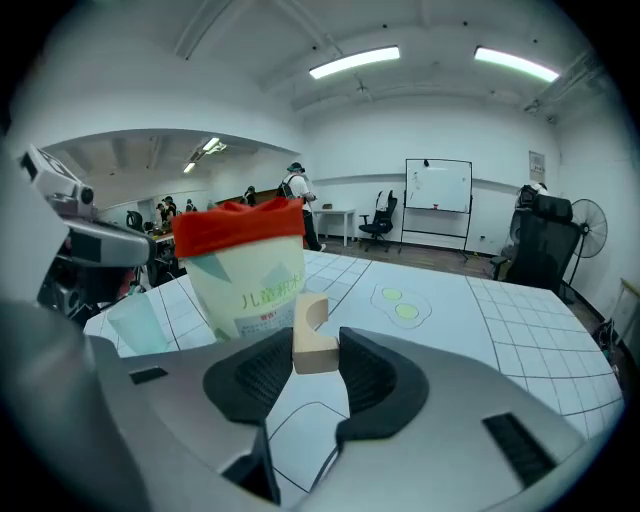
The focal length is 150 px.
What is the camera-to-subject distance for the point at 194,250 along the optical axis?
122 mm

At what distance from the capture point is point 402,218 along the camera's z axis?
2.69 metres

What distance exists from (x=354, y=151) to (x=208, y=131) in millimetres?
2661

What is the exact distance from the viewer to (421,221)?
98.39 inches

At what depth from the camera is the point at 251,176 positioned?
14.567 feet

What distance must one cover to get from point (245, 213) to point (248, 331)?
0.455 feet

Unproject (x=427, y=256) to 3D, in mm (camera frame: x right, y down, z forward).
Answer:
(1915, 46, 2310)

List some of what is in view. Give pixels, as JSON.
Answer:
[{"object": "block", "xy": [312, 341]}]

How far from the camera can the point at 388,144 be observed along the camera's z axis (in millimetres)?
2373

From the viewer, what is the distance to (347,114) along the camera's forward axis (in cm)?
251.1

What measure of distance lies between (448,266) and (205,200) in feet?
28.37

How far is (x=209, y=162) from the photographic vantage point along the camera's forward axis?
4905 millimetres

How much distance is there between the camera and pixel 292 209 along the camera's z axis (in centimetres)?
17.1

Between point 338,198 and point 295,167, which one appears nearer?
point 295,167

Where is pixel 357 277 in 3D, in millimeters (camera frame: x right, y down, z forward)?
(107, 64, 398)

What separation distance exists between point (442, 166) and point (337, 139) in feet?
7.11

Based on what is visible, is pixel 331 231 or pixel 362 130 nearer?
pixel 362 130

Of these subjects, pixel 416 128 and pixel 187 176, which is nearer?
pixel 416 128
